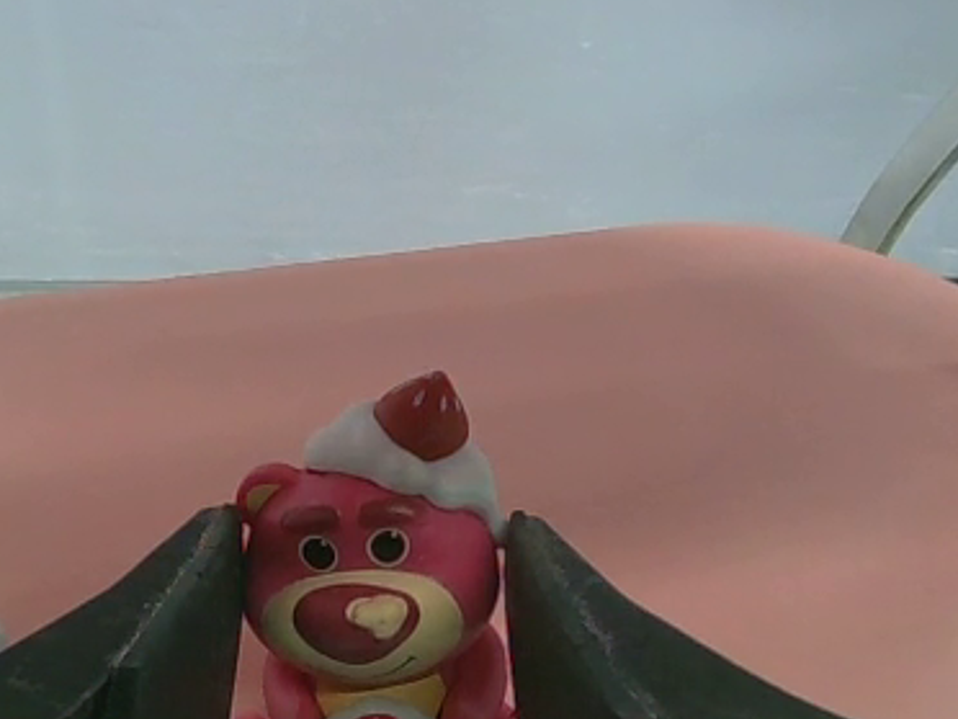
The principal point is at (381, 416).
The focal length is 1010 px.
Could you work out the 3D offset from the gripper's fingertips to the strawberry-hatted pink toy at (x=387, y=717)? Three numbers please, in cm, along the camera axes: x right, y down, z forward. [0.2, 2.2, -1.4]
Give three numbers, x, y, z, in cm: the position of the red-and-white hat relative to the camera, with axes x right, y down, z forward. [0.3, 0.3, 13.7]
